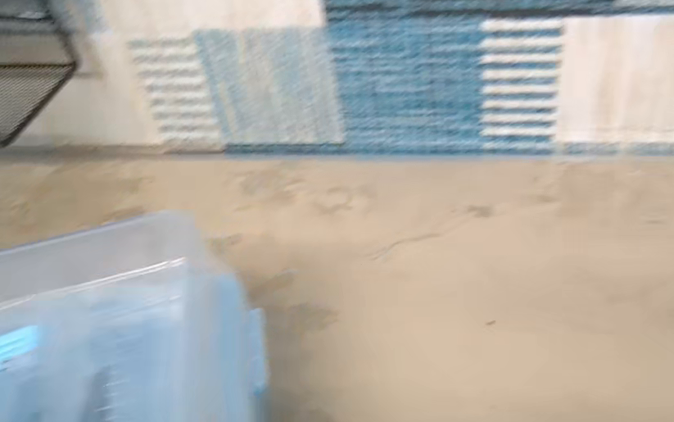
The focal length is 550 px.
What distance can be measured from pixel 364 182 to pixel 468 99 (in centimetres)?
12.4

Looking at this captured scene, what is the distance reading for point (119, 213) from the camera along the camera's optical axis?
53.9 cm

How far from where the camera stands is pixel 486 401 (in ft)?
1.053

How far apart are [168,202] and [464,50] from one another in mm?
297

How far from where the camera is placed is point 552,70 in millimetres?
487

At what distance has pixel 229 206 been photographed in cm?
51.8

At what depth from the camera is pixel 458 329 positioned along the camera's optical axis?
365mm

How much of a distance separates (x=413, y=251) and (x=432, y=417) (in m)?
0.141

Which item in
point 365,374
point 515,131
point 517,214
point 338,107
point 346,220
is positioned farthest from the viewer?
point 338,107

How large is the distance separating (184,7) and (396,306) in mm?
333

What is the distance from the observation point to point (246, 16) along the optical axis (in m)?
0.539

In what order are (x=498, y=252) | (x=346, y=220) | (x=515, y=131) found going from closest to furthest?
(x=498, y=252)
(x=346, y=220)
(x=515, y=131)

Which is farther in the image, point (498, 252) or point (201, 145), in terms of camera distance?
point (201, 145)

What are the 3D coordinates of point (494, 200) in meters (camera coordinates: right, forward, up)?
(0.135, 0.459, 0.007)

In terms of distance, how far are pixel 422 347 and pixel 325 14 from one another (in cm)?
29.9

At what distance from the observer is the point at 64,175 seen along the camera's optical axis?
0.606 meters

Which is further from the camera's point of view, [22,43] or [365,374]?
[22,43]

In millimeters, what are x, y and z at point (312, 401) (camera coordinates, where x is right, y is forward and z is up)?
(-14, 345, -113)

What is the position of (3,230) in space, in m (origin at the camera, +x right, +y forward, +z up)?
(-0.292, 0.550, -0.021)

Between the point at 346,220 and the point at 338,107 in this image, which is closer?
the point at 346,220

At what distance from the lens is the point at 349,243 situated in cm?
45.2

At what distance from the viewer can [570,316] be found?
355mm

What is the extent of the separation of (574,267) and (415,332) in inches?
5.07
